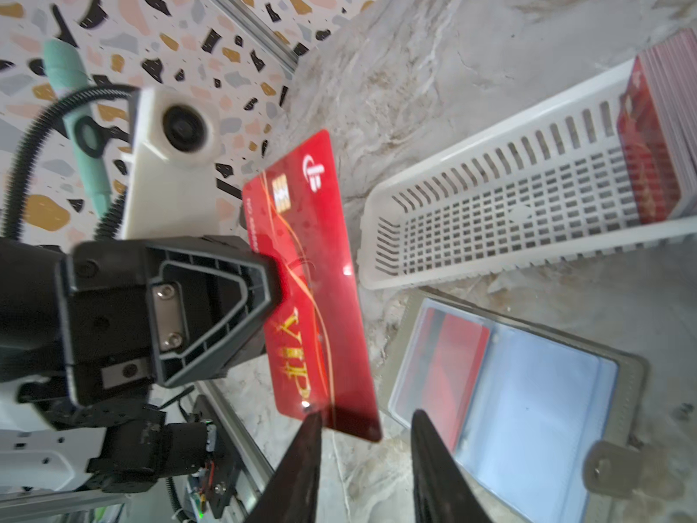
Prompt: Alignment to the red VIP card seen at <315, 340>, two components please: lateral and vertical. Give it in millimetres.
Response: left: 17 / up: 23

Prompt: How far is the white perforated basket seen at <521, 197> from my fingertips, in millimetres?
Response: 210

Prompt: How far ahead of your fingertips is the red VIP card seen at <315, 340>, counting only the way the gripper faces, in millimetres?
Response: 12

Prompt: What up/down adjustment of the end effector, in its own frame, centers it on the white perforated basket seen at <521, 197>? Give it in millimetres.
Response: up: 25

